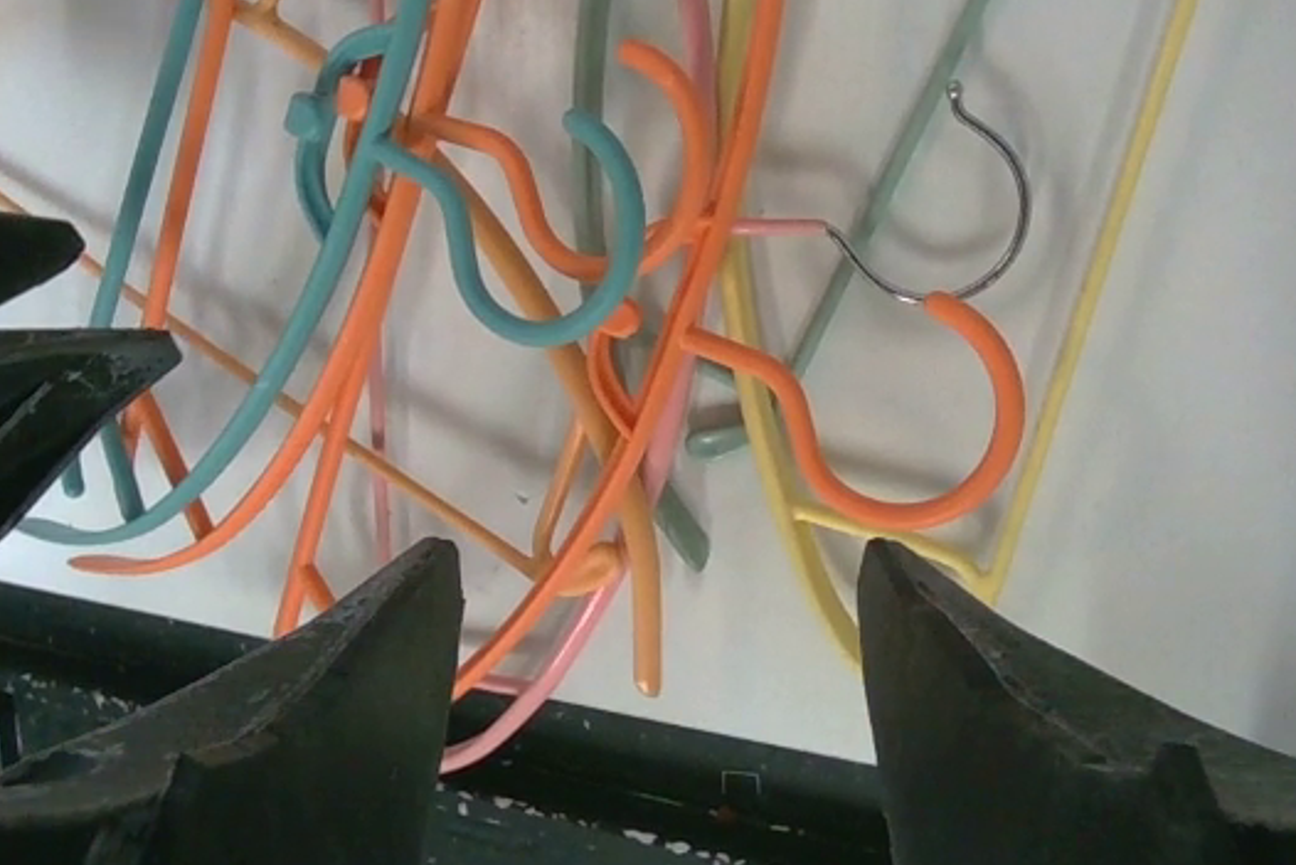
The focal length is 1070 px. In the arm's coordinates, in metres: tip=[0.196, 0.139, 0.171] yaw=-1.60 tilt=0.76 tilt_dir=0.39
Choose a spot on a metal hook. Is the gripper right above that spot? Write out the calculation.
Metal hook: at (905, 296)
Going straight down, the gripper lands at: (878, 380)
Error right in the image ≈ 0.006 m
Error up in the image ≈ 0.024 m
Image right, in the arm's axes = (cos(yaw), sin(yaw)) = (cos(-1.60), sin(-1.60)) = (-0.029, -1.000)
Image up, in the arm's axes = (-sin(yaw), cos(yaw)) = (1.000, -0.029)
Move = error right · image right + error up · image up = 0.006 · (-0.029, -1.000) + 0.024 · (1.000, -0.029) = (0.024, -0.007) m
Target = tip + move = (0.196, 0.139) + (0.024, -0.007) = (0.220, 0.132) m
Distance to move = √(0.024² + (-0.007)²) = 0.025 m
Lined up (within 0.02 m)? 0.025 ≥ 0.02, so no
